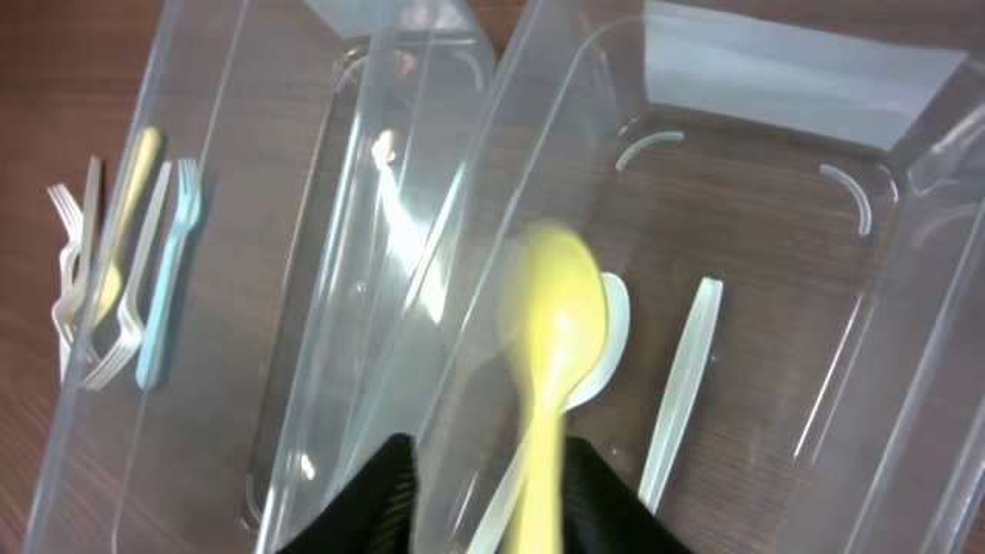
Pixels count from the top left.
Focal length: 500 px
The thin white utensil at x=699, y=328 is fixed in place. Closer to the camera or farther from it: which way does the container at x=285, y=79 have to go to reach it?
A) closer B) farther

A

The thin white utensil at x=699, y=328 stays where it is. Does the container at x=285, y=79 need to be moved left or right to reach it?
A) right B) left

A

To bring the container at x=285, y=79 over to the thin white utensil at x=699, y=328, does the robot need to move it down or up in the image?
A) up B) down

B

